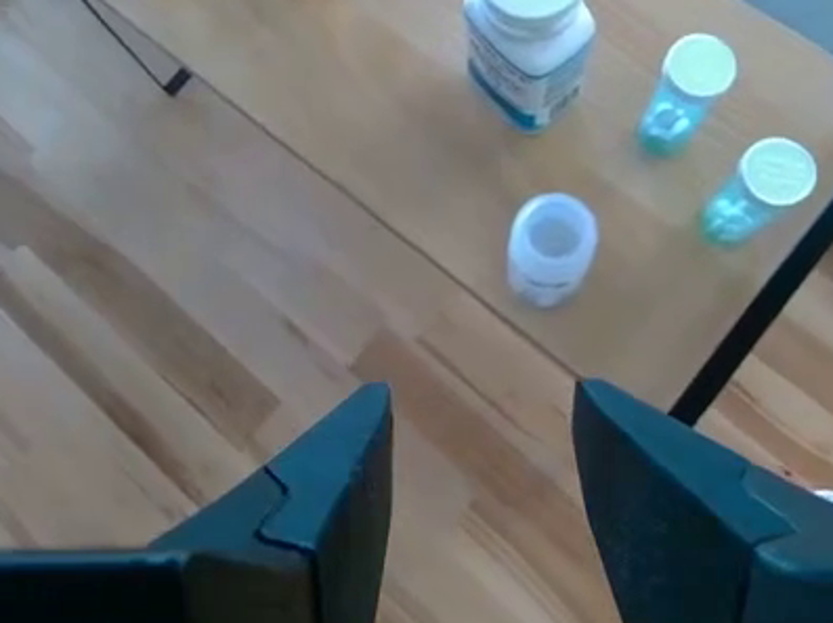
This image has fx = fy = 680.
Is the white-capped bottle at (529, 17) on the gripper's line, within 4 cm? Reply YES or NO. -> NO
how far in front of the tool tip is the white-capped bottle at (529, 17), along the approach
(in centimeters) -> approximately 17.0 cm
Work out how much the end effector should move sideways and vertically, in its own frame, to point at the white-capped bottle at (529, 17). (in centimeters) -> 2.6 cm to the right; 6.3 cm up
